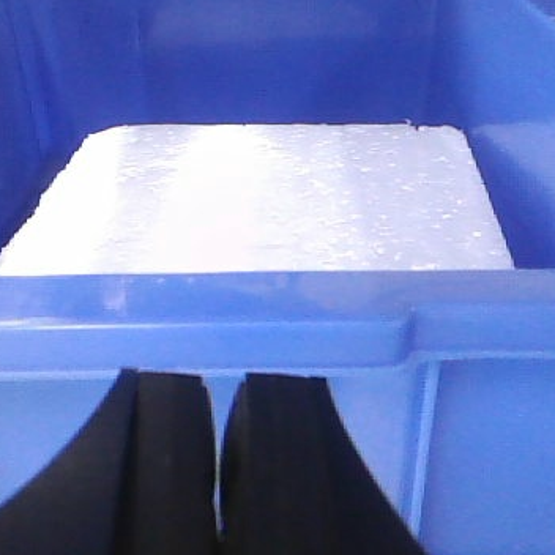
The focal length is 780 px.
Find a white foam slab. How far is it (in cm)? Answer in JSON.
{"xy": [256, 197], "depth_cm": 42.1}
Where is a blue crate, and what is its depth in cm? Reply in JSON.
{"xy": [186, 338], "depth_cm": 16.8}
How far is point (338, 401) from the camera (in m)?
0.202
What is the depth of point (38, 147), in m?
0.621
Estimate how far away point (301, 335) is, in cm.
16.7
